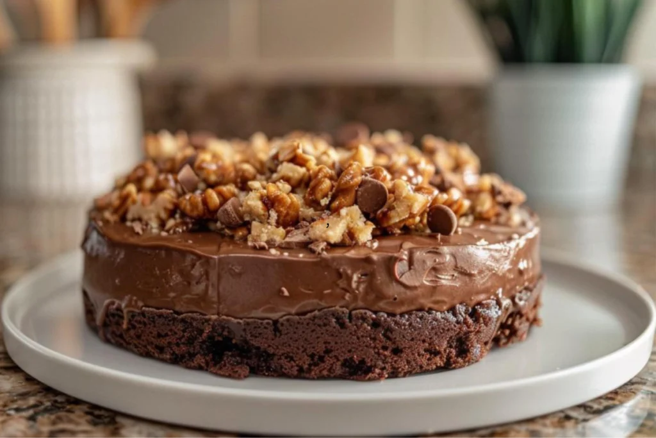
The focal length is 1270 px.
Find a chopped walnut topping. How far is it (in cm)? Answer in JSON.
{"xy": [307, 189], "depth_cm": 55.8}
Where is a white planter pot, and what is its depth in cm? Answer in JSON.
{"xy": [565, 132], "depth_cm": 91.5}
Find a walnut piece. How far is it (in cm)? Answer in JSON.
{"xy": [343, 227], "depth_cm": 53.6}
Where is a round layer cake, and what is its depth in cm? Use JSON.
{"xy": [312, 256], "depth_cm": 52.9}
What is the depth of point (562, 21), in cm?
88.7
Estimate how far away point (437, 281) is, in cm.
54.1
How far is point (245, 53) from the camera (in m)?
1.066
